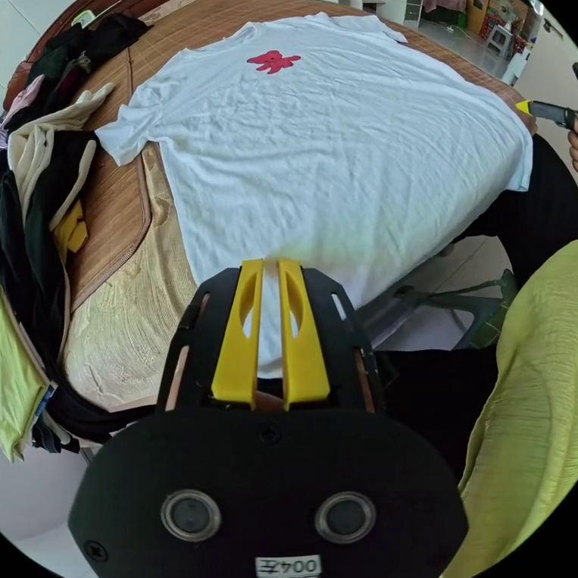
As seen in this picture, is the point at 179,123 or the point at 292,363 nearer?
the point at 292,363

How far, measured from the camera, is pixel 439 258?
86.0 cm

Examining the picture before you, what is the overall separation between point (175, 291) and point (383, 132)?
1.094 feet

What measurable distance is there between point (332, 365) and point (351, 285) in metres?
0.146

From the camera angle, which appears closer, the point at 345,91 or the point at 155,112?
the point at 345,91

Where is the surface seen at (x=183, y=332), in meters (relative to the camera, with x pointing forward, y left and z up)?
(0.077, 0.041, -0.018)

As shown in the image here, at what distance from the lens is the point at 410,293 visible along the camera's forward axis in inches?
30.40

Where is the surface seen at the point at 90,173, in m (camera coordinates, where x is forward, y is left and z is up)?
(0.321, 0.478, 0.270)

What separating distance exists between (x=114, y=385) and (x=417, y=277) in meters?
1.062

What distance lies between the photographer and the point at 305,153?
23.9cm

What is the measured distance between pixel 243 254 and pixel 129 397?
10.80 inches

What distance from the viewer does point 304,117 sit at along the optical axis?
26.0cm

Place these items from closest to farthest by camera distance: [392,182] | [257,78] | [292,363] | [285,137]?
[292,363] < [392,182] < [285,137] < [257,78]

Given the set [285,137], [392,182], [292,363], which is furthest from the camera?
[285,137]

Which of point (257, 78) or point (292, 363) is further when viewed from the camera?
point (257, 78)

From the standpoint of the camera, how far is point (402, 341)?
0.766 metres

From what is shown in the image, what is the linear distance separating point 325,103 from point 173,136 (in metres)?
0.275

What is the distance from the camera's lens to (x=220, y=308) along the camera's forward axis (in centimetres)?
8.7

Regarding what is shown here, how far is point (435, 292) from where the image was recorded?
841 mm

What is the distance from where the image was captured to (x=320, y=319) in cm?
8.8

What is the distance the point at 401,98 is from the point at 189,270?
423mm

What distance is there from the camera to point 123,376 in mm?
224

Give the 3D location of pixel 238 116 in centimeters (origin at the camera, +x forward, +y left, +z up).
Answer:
(27.9, 8.1, 29.0)
